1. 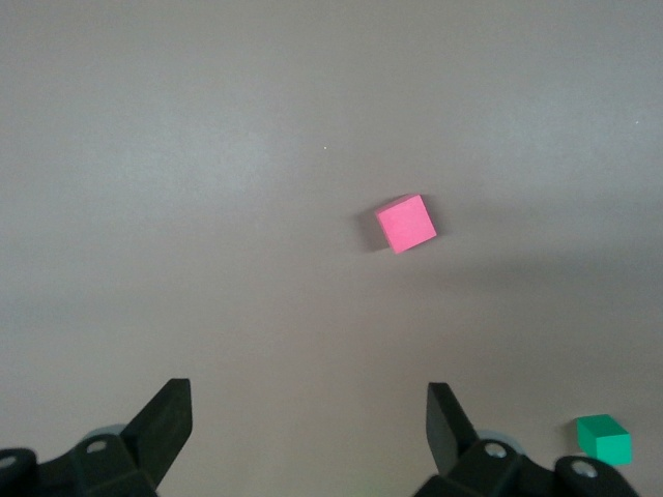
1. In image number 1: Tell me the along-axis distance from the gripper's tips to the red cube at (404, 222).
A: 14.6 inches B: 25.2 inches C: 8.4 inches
A
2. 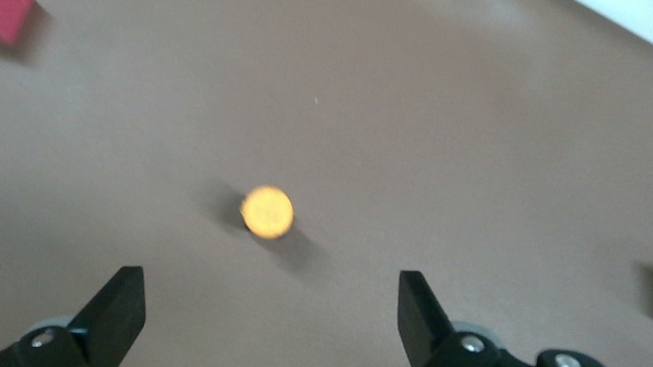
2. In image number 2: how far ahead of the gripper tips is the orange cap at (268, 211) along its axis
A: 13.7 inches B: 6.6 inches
B
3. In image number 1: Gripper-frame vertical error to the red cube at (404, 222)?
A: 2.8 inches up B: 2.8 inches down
A
